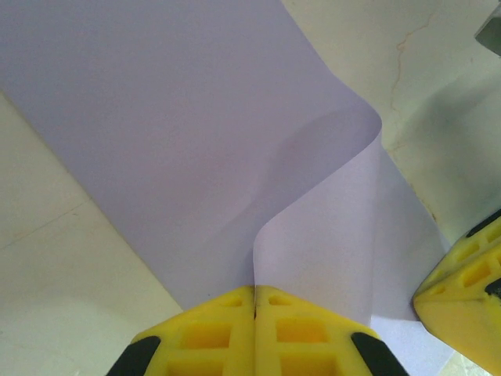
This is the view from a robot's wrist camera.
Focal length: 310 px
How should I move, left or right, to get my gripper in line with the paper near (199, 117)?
That's left.

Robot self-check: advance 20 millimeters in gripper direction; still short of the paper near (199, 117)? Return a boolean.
true

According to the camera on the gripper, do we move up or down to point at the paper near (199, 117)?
Up.

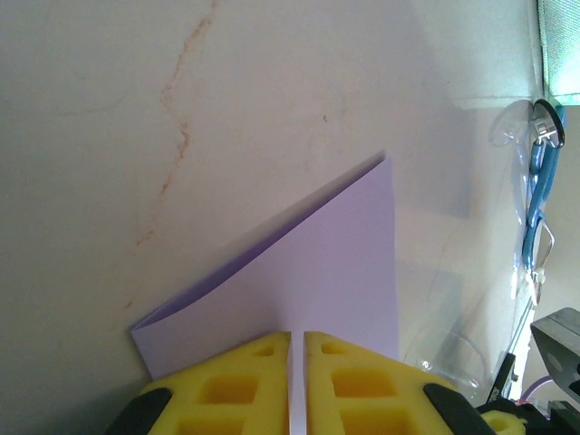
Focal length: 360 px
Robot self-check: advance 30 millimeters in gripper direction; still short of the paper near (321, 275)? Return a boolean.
false

